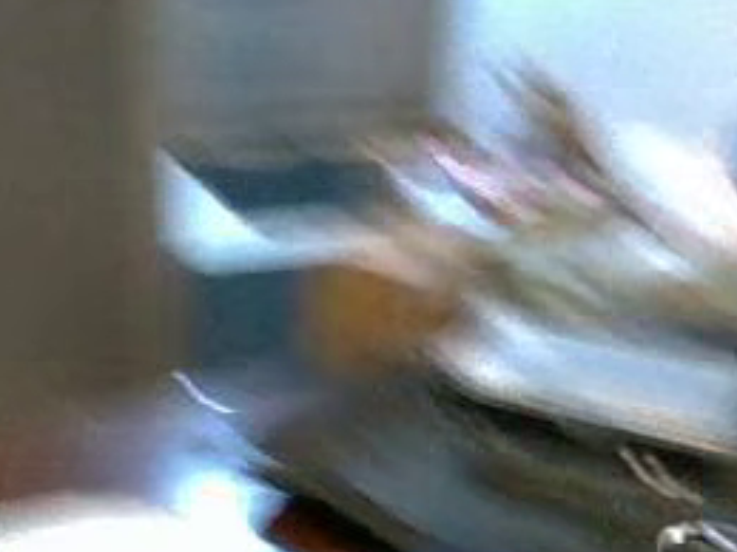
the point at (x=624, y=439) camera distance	59 centimeters
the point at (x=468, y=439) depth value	63 centimeters
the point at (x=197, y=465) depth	64 centimeters
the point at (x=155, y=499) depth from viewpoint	60 centimeters
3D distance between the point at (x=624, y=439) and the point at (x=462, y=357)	10 centimeters
